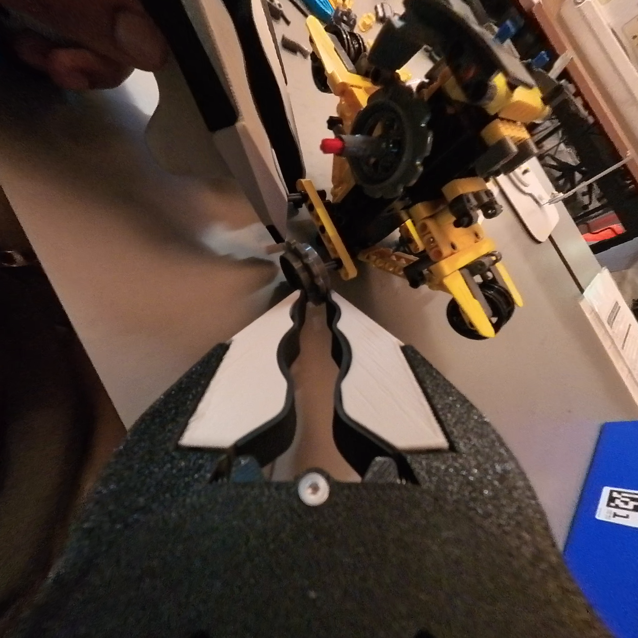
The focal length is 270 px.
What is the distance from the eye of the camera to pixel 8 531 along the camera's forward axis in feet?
0.404

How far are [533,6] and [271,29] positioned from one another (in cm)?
178.7

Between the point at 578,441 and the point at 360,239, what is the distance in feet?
1.073

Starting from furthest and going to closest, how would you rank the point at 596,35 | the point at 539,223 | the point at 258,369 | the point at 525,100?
1. the point at 539,223
2. the point at 596,35
3. the point at 525,100
4. the point at 258,369

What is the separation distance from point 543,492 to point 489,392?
3.73 inches

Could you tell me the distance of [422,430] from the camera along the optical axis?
0.220 ft

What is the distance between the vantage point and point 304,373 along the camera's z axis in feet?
0.524

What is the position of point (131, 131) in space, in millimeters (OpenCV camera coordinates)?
(-107, -107, 153)

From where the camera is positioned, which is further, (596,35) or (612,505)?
(596,35)

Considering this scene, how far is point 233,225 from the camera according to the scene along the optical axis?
16.6cm

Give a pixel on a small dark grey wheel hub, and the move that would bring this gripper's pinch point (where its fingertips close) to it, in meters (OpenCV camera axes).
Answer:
(303, 272), offset (-0.008, -0.009, -0.016)

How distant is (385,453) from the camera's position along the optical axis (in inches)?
2.55

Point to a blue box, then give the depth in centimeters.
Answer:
(604, 517), 22.6 centimeters

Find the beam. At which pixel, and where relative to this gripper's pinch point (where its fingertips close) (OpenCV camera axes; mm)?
(326, 231), offset (5, -40, 14)

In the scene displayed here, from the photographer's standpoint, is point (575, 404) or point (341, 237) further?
point (575, 404)

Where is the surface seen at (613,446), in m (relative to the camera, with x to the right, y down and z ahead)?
(0.315, 0.136, 0.286)

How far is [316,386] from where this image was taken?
0.161m

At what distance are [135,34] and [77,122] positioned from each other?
0.073m

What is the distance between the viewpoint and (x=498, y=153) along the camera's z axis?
0.370ft

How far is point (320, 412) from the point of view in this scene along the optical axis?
0.157 m
